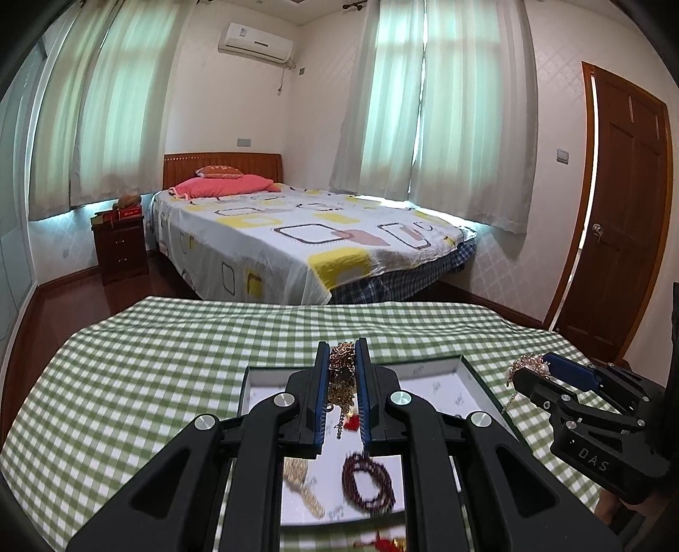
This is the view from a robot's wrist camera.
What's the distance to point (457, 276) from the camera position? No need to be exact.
181 cm.
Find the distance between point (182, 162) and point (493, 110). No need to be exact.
256 cm.
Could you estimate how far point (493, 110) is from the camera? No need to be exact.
124 cm.
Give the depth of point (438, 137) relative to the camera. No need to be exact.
154 cm.
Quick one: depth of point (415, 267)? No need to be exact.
102 cm.
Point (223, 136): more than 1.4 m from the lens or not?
Yes.
